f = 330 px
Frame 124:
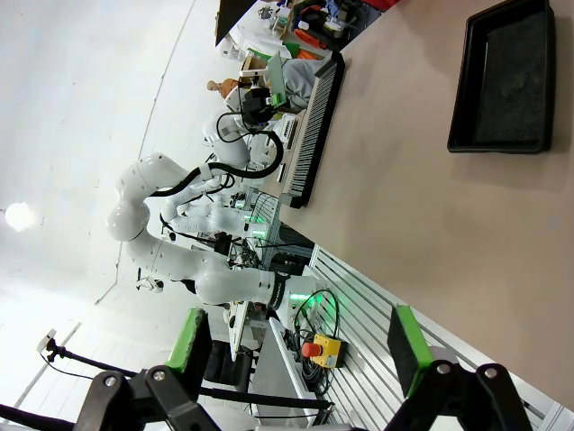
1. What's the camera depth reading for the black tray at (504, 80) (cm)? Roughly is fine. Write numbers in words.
Twenty-eight centimetres.
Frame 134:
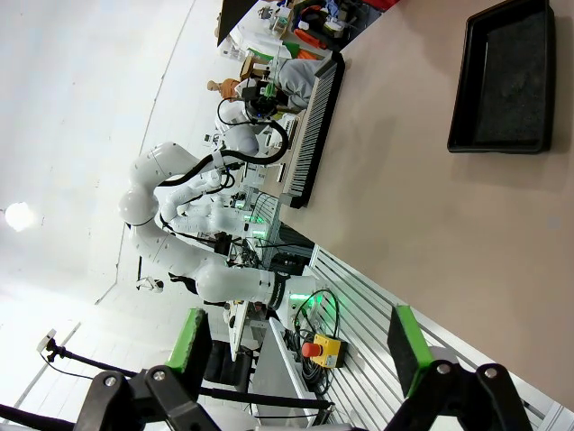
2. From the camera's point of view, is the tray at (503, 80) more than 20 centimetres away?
Yes.
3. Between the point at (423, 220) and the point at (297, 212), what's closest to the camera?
The point at (423, 220).
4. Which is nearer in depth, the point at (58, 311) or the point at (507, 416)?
The point at (507, 416).
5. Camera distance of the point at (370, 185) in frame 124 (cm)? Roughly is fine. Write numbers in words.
Fifty-seven centimetres.
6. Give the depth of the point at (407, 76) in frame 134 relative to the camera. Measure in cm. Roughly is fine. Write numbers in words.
Fifty-two centimetres.
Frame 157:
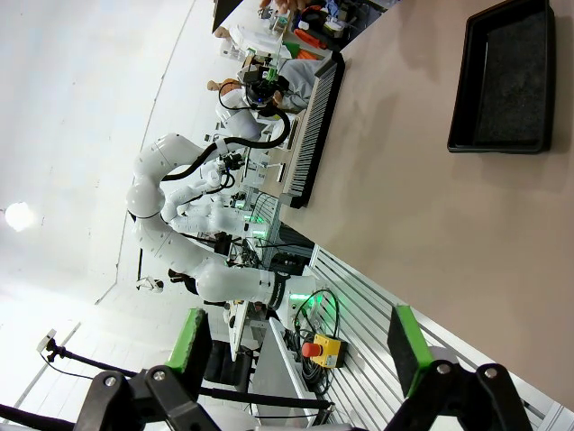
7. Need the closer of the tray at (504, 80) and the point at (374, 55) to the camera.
The tray at (504, 80).
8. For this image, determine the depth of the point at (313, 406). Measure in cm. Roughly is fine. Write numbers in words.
Sixty-six centimetres.
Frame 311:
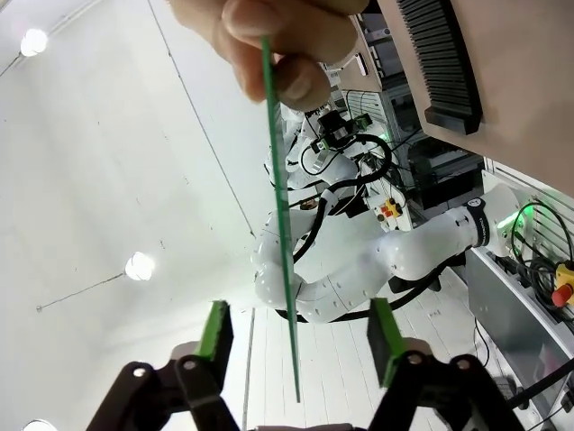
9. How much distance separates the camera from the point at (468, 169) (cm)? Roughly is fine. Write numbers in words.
One hundred eighty-nine centimetres.
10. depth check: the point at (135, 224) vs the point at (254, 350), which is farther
The point at (135, 224).
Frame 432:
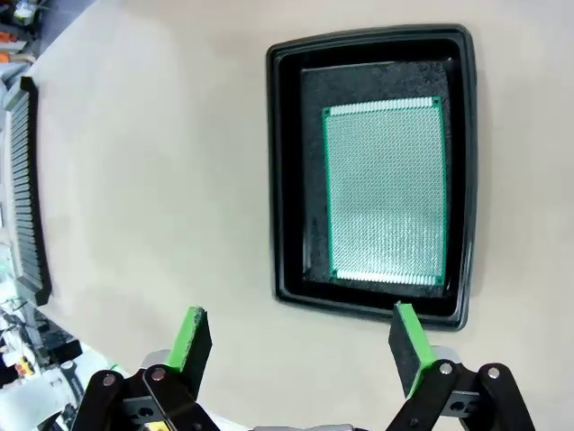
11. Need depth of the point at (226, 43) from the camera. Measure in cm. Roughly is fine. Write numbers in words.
Twenty-six centimetres.
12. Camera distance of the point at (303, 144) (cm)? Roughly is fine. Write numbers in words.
Twenty-three centimetres.
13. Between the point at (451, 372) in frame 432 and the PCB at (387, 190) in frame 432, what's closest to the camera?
The point at (451, 372) in frame 432.
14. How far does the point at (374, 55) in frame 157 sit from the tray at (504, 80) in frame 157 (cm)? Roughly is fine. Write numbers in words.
Forty-seven centimetres.
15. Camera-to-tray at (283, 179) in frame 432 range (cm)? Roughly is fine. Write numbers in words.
Twenty-three centimetres.
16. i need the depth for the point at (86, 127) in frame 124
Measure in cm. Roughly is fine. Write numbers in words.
Four hundred thirty-six centimetres.
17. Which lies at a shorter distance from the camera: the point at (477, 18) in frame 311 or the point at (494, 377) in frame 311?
The point at (477, 18) in frame 311.
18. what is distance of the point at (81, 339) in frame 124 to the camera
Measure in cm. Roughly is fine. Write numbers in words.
Three hundred fifteen centimetres.
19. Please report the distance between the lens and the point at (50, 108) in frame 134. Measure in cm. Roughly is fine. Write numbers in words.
Four hundred ten centimetres.
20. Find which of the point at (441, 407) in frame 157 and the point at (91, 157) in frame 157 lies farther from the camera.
The point at (91, 157) in frame 157.
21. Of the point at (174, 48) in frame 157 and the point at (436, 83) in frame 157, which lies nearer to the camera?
The point at (436, 83) in frame 157.
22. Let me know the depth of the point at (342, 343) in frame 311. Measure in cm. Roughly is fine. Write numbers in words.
Three hundred ten centimetres.
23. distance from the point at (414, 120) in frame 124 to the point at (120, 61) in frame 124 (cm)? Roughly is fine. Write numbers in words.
Five hundred twenty-eight centimetres.
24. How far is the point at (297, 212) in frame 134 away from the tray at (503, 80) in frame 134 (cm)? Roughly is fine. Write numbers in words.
Seventy-five centimetres.
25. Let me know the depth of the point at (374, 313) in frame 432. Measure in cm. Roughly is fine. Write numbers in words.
Twenty centimetres.
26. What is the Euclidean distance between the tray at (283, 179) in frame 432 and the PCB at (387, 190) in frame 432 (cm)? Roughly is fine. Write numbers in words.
Seven centimetres.
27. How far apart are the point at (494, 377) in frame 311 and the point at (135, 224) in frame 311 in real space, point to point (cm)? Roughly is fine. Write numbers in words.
Five hundred thirty-six centimetres.
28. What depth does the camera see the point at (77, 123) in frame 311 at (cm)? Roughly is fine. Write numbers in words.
Four hundred twenty-eight centimetres.
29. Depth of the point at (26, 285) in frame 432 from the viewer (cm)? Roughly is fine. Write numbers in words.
Fifty-six centimetres.
